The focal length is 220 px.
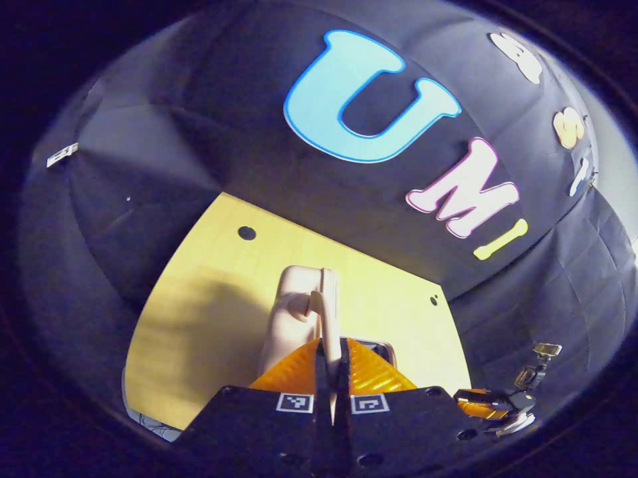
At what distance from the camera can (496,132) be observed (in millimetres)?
333

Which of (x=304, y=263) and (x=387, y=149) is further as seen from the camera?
(x=304, y=263)

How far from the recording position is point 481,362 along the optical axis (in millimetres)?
753

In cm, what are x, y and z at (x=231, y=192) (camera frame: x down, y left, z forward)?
(-16.3, 27.0, 60.1)

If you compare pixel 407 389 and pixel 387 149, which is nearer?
pixel 407 389

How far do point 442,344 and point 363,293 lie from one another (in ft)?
1.491

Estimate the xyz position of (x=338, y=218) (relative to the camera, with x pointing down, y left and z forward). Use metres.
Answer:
(-0.073, -0.059, 0.644)

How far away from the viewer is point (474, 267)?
0.812m

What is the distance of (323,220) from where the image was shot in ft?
2.182

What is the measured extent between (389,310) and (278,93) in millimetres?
774

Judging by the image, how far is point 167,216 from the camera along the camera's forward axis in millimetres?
545

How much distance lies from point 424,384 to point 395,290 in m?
0.425

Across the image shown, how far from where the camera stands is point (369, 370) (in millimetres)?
89

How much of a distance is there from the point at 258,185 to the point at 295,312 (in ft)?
1.574

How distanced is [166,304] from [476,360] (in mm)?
1469

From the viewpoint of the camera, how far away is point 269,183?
560 millimetres

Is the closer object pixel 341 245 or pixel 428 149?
pixel 428 149

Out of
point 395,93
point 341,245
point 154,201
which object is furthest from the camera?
point 341,245

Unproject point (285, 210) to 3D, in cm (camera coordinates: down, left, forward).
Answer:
(-10.1, 10.4, 64.3)

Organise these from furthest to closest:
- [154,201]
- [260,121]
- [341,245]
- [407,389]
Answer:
[341,245] → [154,201] → [260,121] → [407,389]

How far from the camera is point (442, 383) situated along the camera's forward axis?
19.72 inches

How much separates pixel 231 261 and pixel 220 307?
0.483ft

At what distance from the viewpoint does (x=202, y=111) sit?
0.361 metres
